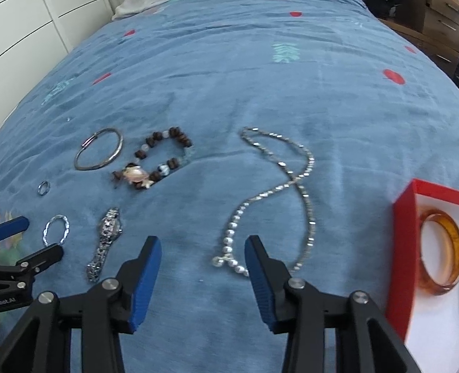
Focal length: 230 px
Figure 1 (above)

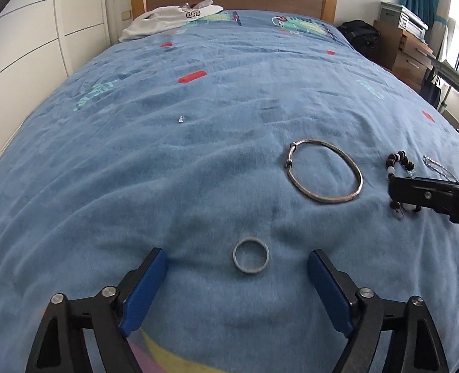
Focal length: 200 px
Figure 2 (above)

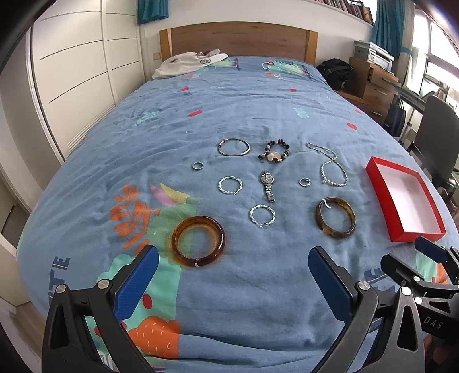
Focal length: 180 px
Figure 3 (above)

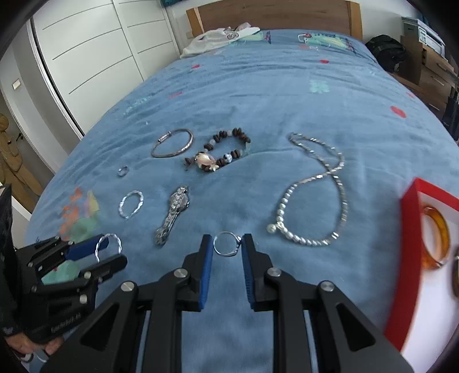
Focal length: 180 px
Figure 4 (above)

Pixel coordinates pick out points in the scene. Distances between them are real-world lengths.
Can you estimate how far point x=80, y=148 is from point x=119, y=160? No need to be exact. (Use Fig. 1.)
0.08 metres
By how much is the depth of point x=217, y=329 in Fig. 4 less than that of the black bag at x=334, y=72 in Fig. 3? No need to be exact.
1.05 metres
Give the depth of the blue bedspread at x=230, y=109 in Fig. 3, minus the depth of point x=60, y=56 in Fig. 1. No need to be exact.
-0.39 metres
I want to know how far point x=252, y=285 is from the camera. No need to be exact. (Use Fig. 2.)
0.09 metres
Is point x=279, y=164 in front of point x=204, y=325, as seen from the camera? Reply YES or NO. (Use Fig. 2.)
NO
